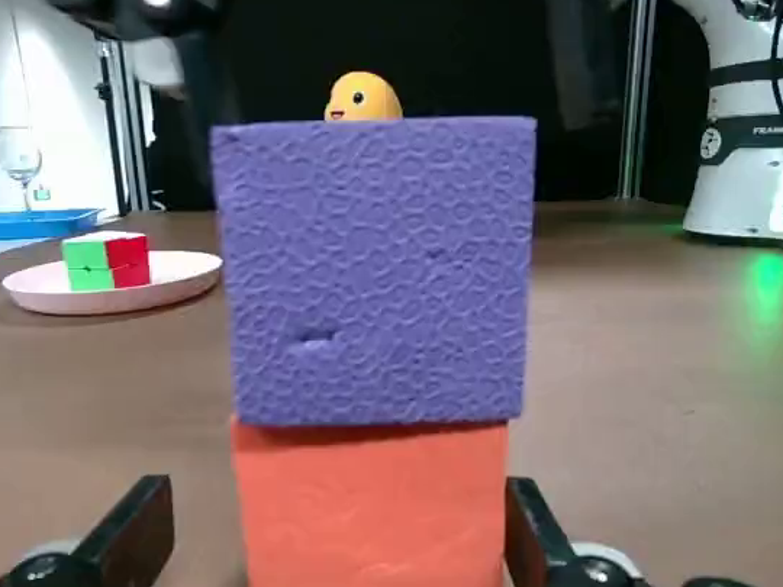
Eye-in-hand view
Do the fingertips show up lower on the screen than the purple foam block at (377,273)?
yes
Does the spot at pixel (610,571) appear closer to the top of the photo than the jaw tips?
no
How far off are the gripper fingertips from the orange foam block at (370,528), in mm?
32 mm
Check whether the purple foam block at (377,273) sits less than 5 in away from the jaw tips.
yes
